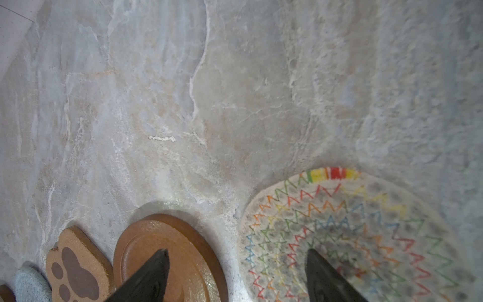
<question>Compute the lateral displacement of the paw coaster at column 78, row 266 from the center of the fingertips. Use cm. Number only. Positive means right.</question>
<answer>-17.1</answer>
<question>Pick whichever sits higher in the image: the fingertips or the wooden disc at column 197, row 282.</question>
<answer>the fingertips</answer>
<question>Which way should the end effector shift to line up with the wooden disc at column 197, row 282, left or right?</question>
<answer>left</answer>
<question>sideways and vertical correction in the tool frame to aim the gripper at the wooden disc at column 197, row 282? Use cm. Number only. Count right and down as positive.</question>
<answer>-2.5, 4.4</answer>
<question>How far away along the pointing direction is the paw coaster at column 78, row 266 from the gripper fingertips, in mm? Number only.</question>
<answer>60</answer>
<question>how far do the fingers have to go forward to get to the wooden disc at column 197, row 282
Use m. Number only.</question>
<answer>0.015</answer>
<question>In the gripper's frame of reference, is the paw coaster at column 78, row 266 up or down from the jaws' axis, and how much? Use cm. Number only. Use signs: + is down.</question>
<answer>9.4</answer>
